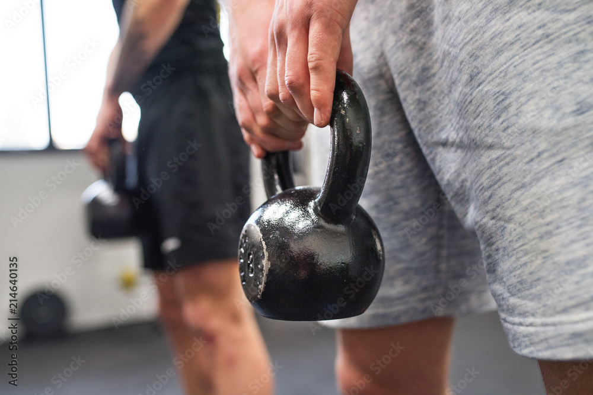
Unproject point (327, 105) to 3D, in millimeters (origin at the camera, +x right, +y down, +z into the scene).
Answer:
(29, -86, 412)

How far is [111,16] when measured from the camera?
8.60ft

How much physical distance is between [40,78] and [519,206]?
2720 mm

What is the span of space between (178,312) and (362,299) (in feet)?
2.73

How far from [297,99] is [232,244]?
0.60 meters

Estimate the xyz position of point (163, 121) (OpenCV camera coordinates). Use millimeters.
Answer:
(-303, -174, 1009)

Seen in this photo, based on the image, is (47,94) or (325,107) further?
(47,94)

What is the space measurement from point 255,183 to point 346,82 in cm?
258

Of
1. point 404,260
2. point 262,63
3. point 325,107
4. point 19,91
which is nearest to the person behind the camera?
point 325,107

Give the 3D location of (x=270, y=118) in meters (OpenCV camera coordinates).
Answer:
(-0.03, -0.09, 0.53)

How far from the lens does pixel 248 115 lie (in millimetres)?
567

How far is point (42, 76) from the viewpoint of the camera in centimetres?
246

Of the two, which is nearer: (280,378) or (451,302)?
(451,302)

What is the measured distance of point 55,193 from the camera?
254 cm

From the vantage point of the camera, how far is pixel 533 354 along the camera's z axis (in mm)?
358

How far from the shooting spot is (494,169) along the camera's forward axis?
394 mm

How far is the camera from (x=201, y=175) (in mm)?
986

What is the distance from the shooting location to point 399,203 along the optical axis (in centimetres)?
63

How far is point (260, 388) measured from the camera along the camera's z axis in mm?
910

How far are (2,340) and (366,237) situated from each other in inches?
105

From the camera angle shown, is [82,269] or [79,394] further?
[82,269]

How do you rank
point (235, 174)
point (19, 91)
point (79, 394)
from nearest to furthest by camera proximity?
point (235, 174)
point (79, 394)
point (19, 91)

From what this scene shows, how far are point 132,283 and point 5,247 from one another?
2.27ft
